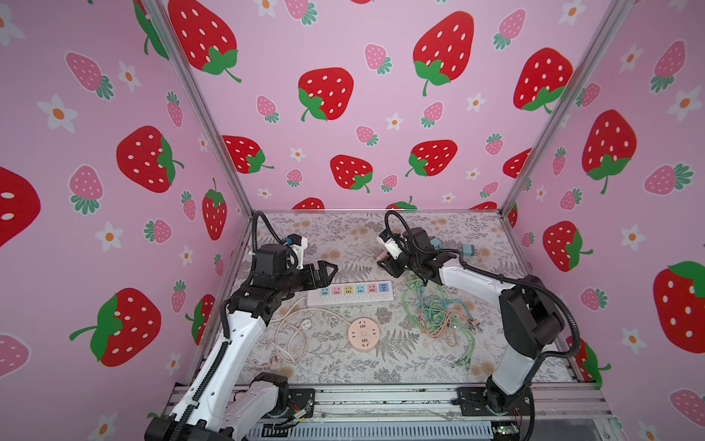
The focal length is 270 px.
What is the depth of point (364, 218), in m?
1.216
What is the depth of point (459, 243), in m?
1.128
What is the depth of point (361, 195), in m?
1.208
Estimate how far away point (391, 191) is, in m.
1.200
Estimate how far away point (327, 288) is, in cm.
95.7
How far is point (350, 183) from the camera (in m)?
1.164
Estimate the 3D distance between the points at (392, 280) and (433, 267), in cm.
34.7
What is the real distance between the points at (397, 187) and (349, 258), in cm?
38.1
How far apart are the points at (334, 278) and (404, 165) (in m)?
0.535
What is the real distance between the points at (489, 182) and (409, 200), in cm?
34.8
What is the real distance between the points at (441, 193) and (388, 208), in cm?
24.8
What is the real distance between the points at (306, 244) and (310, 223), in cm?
51.0
